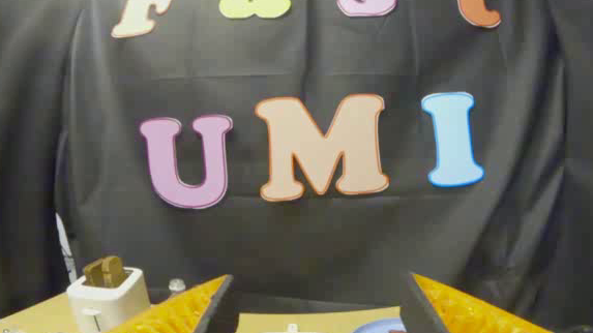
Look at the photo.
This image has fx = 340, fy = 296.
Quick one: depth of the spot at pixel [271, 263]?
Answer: roughly 36.2 inches
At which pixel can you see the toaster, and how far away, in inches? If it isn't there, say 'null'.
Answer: [107, 299], 19.9 inches
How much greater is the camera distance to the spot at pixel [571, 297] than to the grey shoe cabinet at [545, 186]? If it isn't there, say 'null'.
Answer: null
